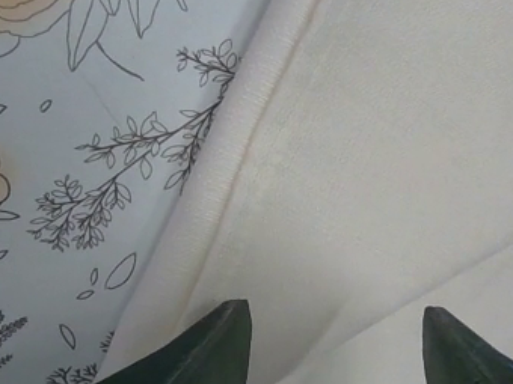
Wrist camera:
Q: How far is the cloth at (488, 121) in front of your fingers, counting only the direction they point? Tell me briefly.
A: 3.0 inches.
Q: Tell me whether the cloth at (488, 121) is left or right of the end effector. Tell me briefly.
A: Right, as far as I can tell.
